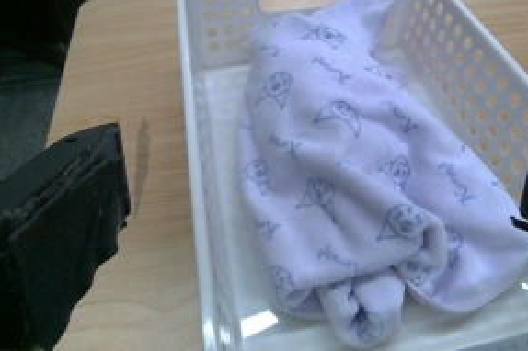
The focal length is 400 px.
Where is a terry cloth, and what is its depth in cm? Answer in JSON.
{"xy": [381, 208], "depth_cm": 20.6}
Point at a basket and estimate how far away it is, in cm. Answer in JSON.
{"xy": [468, 81], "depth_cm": 29.5}
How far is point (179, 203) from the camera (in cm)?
27.8
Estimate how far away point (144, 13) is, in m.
0.426
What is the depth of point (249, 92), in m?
0.288
